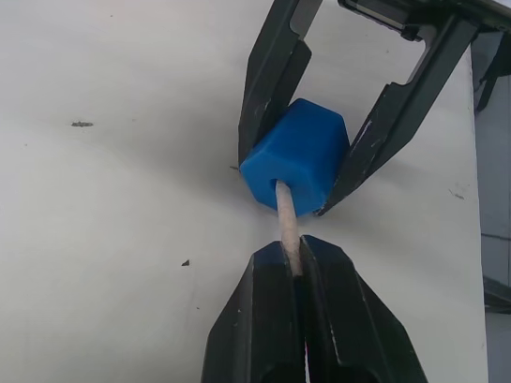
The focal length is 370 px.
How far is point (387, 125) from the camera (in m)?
0.12
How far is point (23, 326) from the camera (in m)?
0.10
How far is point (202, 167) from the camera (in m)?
0.15
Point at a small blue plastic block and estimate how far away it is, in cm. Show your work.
Location: (300, 154)
Edge pixels: (261, 140), (336, 175)
Size in pixels = sqrt((336 - 261)**2 + (175 - 140)**2) = 83 px
True size ~ 2.8 cm
Distance from the camera = focal length * true size / size in pixels = 370 * 2.8 / 83 = 12.5 cm
